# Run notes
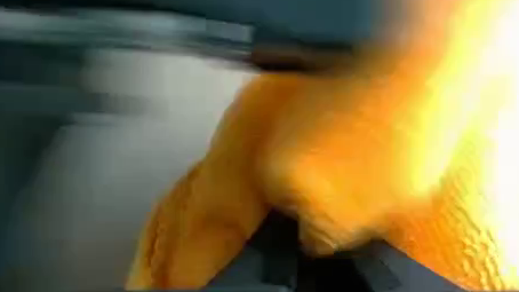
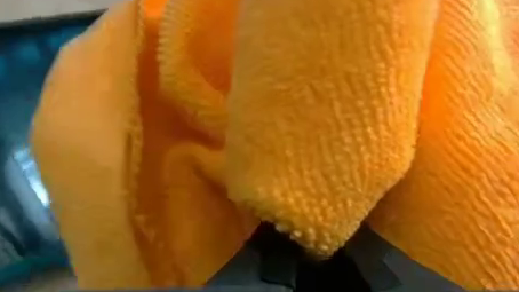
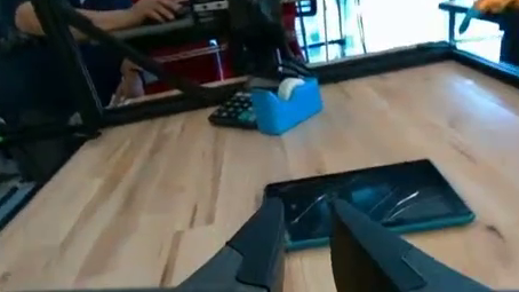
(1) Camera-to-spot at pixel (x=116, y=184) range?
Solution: 51.7 centimetres
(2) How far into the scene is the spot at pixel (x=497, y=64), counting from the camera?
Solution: 61.0 centimetres
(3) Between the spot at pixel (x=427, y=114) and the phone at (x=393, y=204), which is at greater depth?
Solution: the spot at pixel (x=427, y=114)
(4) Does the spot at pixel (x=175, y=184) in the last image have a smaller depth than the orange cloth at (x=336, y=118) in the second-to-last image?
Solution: no
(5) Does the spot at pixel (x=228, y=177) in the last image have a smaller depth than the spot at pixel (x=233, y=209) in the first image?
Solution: no
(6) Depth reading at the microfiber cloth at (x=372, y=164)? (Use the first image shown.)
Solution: 8.2 centimetres
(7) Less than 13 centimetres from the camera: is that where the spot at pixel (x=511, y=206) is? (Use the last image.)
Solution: no
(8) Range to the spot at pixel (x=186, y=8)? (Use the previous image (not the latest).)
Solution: 9.6 centimetres
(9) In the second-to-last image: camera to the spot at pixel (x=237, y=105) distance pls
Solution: 8.2 centimetres
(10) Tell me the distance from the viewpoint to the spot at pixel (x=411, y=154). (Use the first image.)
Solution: 8.4 centimetres
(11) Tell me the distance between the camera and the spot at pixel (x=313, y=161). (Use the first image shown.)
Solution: 8.1 centimetres
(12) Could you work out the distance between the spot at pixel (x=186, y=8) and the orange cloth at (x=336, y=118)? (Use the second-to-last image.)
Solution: 5.1 centimetres
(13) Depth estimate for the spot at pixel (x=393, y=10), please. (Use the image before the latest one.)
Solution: 7.3 centimetres
